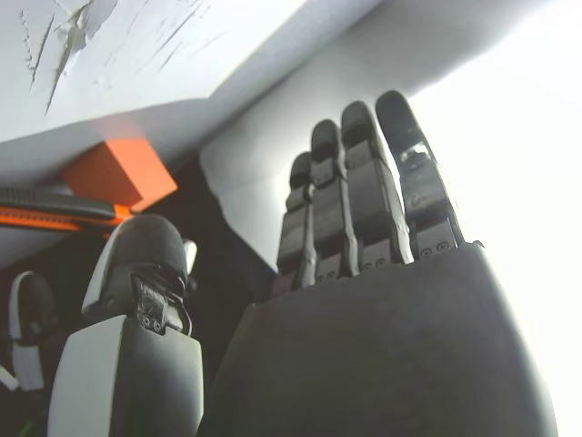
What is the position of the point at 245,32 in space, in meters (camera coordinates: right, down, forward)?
(-0.044, -0.133, 0.199)

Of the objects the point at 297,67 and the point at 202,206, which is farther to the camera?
the point at 202,206

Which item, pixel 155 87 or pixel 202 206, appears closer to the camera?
pixel 155 87

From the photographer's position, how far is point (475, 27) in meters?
0.29

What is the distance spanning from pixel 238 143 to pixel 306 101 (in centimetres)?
13.7

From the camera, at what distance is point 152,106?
9.18 inches

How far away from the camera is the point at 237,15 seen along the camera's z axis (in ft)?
0.57

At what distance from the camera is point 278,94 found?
410mm

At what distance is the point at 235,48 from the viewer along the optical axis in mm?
214

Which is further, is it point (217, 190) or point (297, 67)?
point (217, 190)

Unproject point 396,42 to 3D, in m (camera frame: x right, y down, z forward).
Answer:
(0.093, -0.209, 0.329)

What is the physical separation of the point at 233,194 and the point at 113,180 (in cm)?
27.0

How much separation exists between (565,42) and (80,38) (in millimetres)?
364

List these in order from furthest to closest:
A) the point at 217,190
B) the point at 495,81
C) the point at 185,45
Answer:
the point at 217,190 > the point at 495,81 > the point at 185,45

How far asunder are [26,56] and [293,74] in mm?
322

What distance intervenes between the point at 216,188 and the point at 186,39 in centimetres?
39.4

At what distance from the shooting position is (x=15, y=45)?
0.10 metres

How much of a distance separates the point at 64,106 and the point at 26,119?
0.74 inches

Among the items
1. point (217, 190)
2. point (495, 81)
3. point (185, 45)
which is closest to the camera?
point (185, 45)

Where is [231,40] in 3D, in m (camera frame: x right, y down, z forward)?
(-0.053, -0.128, 0.199)

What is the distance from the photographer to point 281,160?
0.46 meters

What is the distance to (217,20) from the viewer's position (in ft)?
0.54

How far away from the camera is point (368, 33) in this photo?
1.100 ft
